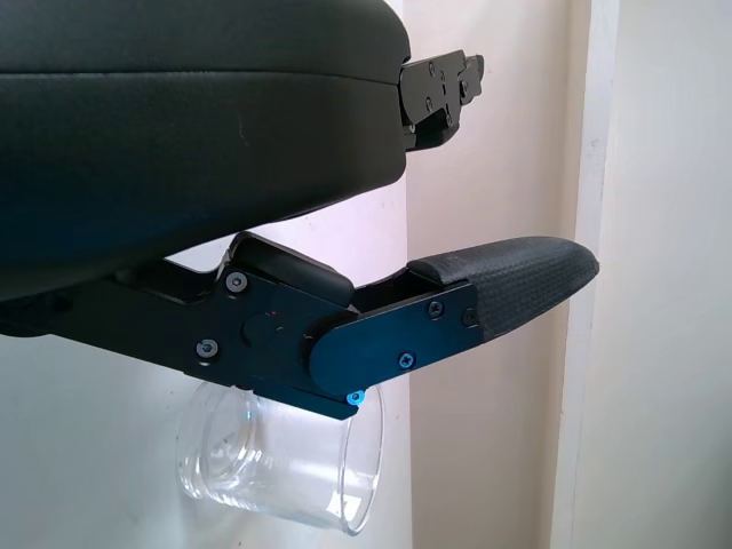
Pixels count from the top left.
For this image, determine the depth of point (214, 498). 0.139 m.
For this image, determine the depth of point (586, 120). 0.257 m.
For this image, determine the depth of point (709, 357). 0.318 m.
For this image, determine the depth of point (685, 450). 0.336 m.
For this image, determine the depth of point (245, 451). 0.148 m.
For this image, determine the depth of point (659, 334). 0.323 m.
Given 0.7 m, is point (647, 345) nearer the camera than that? Yes.
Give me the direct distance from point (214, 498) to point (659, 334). 0.320 m.
